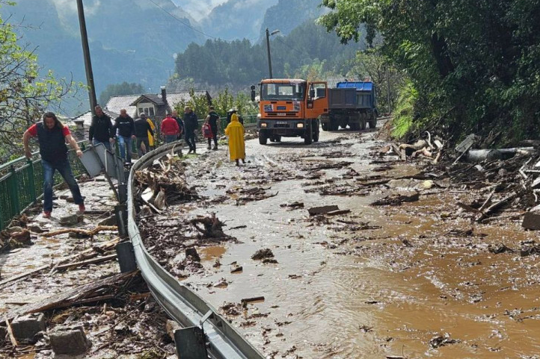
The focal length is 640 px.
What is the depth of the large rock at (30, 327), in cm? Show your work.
Edge pixels: (10, 326), (45, 326)
Real size ≈ 35.1 cm
Apparent size = 45 - 10 = 35 px
Depth = focal length × real size / apparent size = 640 × 35.1 / 35 = 641.8 cm
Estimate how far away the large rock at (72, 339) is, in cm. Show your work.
Edge pixels: (49, 341), (90, 342)
Real size ≈ 38.7 cm
Apparent size = √((90 - 49)² + (342 - 341)²) = 41 px
Depth = focal length × real size / apparent size = 640 × 38.7 / 41 = 604.1 cm
